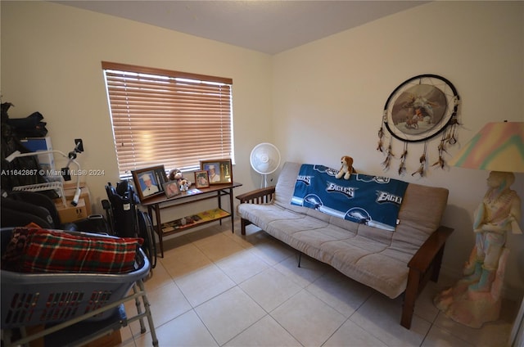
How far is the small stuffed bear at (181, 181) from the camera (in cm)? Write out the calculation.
Edge pixels: (170, 170), (188, 189)
True size ≈ 30.9 cm
Apparent size = √((188 - 170)² + (189 - 170)²) = 26 px
Focal length ≈ 220 px
Depth = focal length × true size / apparent size = 220 × 30.9 / 26 = 261.5 cm
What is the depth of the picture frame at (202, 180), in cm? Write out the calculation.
Edge pixels: (202, 170), (202, 188)
True size ≈ 22.6 cm
Apparent size = 188 - 170 = 18 px
Depth = focal length × true size / apparent size = 220 × 22.6 / 18 = 276.2 cm
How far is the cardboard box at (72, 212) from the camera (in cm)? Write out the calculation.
Edge pixels: (58, 214), (86, 207)
True size ≈ 23.1 cm
Apparent size = √((86 - 58)² + (214 - 207)²) = 29 px
Depth = focal length × true size / apparent size = 220 × 23.1 / 29 = 175.2 cm
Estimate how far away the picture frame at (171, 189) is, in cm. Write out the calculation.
Edge pixels: (168, 180), (173, 197)
True size ≈ 18.1 cm
Apparent size = √((173 - 168)² + (197 - 180)²) = 18 px
Depth = focal length × true size / apparent size = 220 × 18.1 / 18 = 221.2 cm
